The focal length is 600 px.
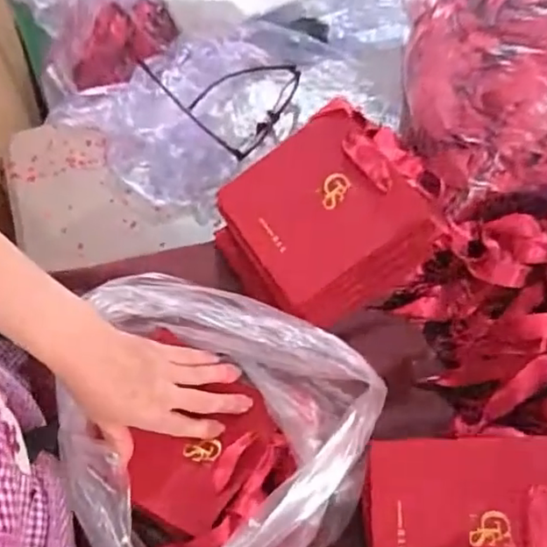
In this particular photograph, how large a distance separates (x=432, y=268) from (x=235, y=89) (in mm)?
318

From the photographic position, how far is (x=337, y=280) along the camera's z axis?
0.563 metres

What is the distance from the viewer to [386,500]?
1.537ft

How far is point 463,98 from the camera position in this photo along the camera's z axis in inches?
23.76

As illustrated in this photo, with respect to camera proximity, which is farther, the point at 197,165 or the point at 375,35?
the point at 375,35

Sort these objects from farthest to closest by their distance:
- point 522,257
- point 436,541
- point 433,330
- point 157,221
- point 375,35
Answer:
point 375,35
point 157,221
point 433,330
point 522,257
point 436,541

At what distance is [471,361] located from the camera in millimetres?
567

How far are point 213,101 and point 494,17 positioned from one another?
29.5 cm

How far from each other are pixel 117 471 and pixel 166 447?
7.3 centimetres

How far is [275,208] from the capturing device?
0.576m

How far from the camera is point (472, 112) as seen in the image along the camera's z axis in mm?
600

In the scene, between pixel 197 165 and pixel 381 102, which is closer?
pixel 197 165

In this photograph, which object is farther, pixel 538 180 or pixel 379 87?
pixel 379 87

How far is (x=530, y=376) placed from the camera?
1.700 ft

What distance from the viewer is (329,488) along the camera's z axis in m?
0.406

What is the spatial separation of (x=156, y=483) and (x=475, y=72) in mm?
467

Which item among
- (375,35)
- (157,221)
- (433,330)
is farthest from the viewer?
(375,35)

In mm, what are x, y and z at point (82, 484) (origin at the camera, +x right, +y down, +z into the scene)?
(-149, 165, 434)

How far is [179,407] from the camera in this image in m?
0.486

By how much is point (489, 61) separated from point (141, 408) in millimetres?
439

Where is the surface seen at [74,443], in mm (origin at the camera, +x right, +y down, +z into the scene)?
(-158, 137, 449)

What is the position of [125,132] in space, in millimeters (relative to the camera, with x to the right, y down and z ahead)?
(-167, -147, 701)

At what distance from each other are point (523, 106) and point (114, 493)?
485 millimetres
